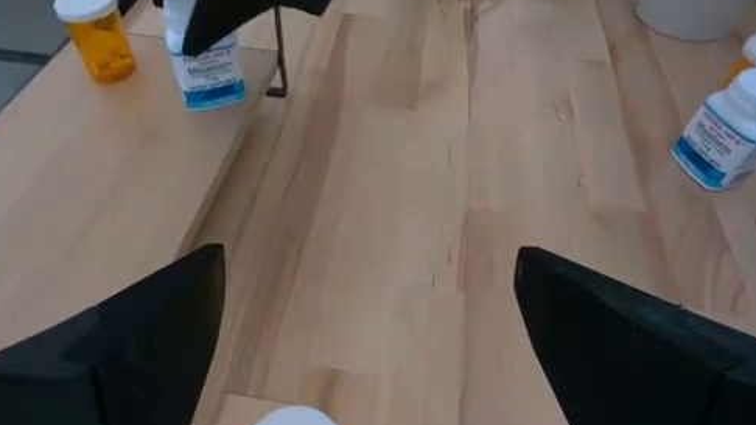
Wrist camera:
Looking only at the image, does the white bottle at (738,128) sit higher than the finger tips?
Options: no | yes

yes

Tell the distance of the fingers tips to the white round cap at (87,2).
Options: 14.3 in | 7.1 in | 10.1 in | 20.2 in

14.3 in

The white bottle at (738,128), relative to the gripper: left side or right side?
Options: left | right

right

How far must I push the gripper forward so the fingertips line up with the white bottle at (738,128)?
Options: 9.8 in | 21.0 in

9.8 in

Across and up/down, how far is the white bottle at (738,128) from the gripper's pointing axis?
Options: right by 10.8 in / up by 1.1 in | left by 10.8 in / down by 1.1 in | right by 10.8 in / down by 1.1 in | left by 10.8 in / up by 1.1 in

right by 10.8 in / down by 1.1 in

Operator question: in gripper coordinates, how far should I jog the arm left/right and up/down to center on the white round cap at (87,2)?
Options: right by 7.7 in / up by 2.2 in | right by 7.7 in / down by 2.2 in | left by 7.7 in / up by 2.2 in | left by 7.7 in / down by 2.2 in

left by 7.7 in / up by 2.2 in

